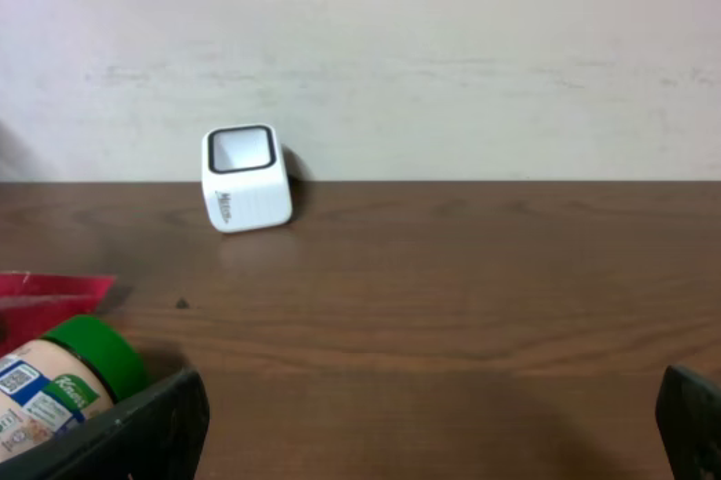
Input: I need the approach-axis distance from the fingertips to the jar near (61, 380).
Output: 11.1 cm
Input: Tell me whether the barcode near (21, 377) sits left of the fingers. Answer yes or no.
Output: yes
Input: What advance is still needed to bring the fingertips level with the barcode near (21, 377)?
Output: 10.4 cm
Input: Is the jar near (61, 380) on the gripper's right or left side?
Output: left
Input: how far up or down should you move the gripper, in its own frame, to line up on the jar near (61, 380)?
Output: 9.1 cm down
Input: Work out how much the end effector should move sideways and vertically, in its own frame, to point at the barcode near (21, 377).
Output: 20.6 cm to the left / 8.3 cm down
